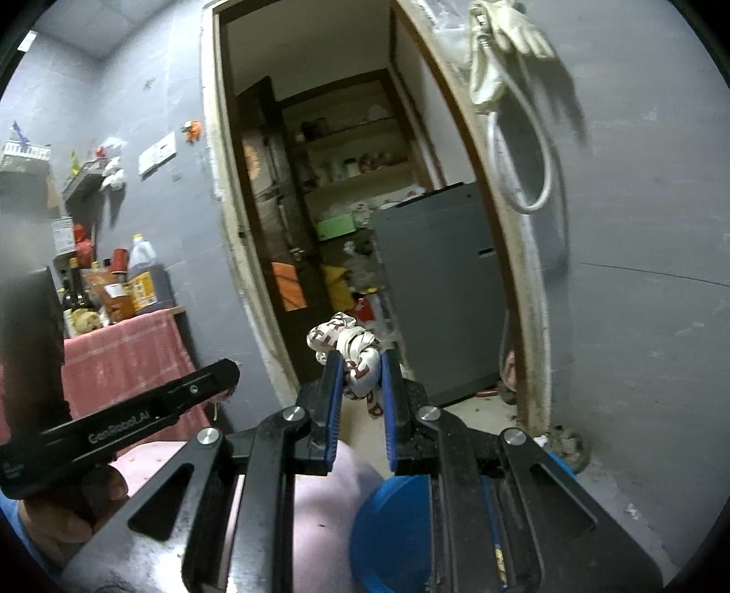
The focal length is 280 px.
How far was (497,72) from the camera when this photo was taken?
0.425 m

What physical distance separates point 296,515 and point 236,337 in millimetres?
591

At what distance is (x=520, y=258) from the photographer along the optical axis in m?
0.636

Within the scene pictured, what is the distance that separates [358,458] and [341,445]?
1.10 inches

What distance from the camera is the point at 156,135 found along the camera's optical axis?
0.648 m

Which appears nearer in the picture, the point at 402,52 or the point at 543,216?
the point at 543,216

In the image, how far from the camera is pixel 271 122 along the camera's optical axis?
1.416 metres

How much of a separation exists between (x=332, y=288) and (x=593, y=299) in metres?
1.333

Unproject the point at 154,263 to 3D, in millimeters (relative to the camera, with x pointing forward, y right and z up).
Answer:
(650, -594, 77)

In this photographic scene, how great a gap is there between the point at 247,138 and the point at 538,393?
1.897 metres

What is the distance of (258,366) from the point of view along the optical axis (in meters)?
0.721

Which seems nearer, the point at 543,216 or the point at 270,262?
the point at 543,216

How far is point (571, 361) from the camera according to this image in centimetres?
63.3

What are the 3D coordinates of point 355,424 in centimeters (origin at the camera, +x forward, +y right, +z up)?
(118.9, -1.9, -61.8)

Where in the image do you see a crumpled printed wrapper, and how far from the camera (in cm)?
(354, 351), 12.9 cm

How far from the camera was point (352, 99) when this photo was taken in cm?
178.4

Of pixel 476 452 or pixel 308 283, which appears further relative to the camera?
pixel 308 283

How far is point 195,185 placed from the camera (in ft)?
2.179
